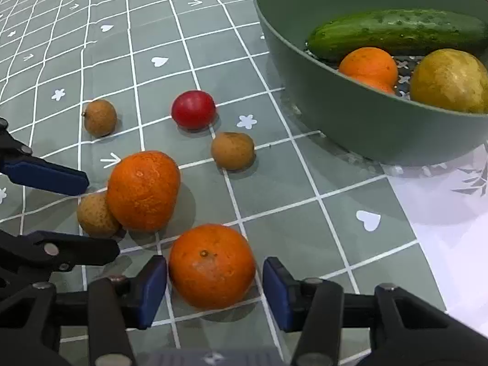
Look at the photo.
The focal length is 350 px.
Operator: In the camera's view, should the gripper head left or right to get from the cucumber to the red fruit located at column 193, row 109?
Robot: left
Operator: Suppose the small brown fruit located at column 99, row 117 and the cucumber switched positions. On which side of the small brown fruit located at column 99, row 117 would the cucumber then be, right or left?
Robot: left
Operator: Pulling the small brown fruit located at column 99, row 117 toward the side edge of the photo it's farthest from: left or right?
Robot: right
